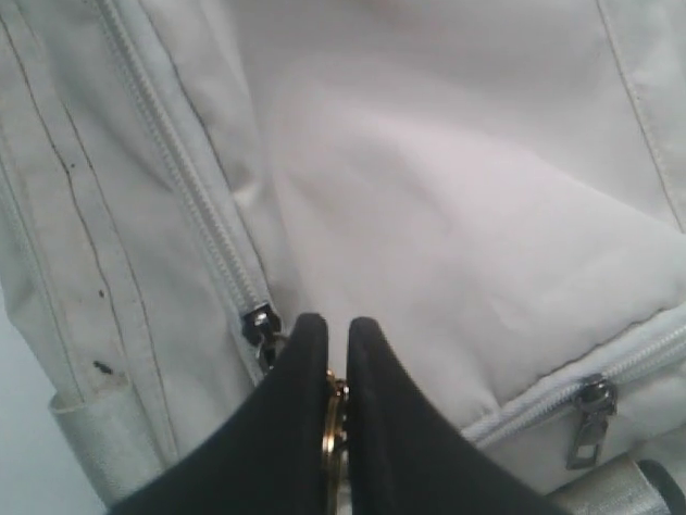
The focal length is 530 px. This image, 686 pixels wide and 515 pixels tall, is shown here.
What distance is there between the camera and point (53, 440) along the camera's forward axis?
299 mm

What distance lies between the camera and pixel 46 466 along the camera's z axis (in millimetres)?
299

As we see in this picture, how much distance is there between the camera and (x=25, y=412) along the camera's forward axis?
297mm

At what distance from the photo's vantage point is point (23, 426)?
0.30m

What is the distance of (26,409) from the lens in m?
0.30
